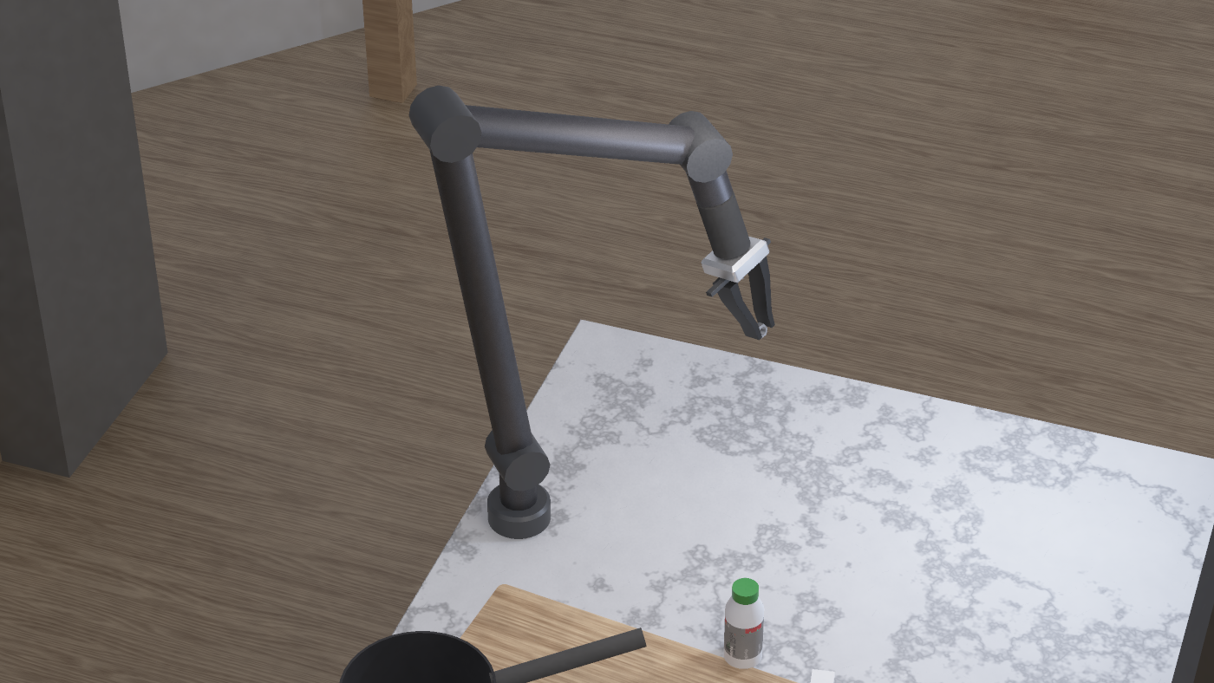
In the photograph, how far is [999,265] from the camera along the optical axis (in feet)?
15.552

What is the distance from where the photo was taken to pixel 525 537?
3127 millimetres

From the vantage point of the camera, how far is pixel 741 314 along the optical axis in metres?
3.098

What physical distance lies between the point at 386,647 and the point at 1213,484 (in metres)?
1.052

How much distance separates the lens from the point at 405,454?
434.1cm

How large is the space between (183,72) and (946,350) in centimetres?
168.8

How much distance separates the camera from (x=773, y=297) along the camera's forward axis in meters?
4.669

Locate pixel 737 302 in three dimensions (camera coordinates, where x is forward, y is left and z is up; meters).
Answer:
(3.082, -0.154, 0.045)

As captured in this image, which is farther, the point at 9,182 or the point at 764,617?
the point at 9,182

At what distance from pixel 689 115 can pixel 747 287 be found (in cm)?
172.2

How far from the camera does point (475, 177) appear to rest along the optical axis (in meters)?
2.808

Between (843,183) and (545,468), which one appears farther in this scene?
(843,183)

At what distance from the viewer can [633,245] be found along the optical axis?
479.3cm

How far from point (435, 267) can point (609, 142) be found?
1.893m

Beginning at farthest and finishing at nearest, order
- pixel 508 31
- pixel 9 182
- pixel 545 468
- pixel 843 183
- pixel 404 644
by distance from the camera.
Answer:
pixel 508 31 → pixel 843 183 → pixel 9 182 → pixel 545 468 → pixel 404 644

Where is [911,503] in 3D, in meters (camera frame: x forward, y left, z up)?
(3.179, -0.371, -0.197)

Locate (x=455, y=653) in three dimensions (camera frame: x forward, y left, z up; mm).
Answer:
(2882, 167, -345)

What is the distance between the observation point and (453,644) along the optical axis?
2.875 m

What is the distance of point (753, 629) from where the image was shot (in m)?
2.926

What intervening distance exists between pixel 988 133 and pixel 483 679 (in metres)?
2.497

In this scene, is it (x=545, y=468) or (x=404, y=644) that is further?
(x=545, y=468)

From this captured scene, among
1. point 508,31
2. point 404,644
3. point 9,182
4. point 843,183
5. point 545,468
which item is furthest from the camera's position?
point 508,31

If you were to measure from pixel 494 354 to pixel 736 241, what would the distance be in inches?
12.56
